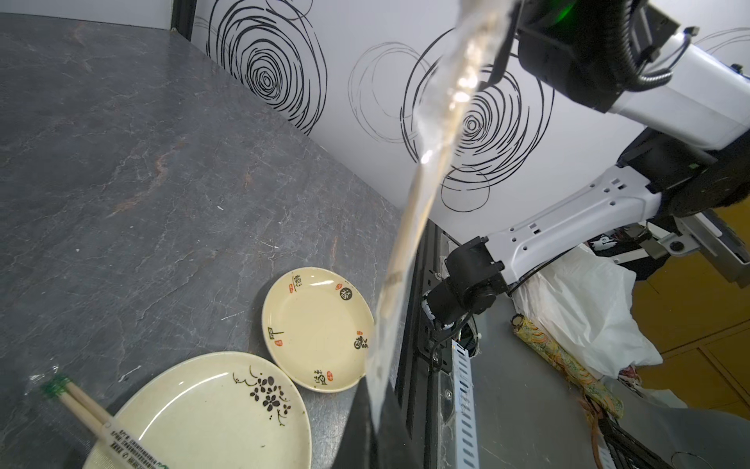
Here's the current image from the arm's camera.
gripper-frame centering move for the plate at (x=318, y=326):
3 inches to the left, 6 inches down
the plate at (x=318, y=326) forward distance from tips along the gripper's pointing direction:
7 inches
